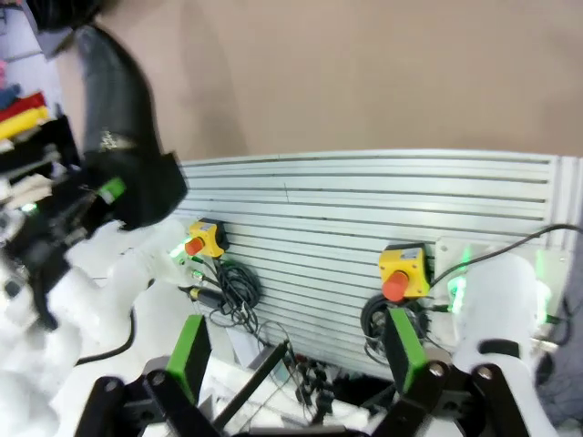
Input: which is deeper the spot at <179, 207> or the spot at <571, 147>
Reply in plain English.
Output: Of the spot at <179, 207> and the spot at <571, 147>, the one sitting further away is the spot at <179, 207>.
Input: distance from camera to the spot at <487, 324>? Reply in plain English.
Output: The distance from the camera to the spot at <487, 324> is 36.5 centimetres.
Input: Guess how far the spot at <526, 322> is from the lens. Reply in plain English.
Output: Measured from the camera, the spot at <526, 322> is 35.3 centimetres away.
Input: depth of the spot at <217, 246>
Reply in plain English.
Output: The spot at <217, 246> is at a depth of 80.4 centimetres.
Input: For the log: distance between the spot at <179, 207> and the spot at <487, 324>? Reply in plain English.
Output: The distance of the spot at <179, 207> from the spot at <487, 324> is about 79.6 centimetres.
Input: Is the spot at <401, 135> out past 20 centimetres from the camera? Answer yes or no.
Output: yes
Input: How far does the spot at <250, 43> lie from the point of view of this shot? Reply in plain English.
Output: In this image, the depth of the spot at <250, 43> is roughly 39.0 centimetres.
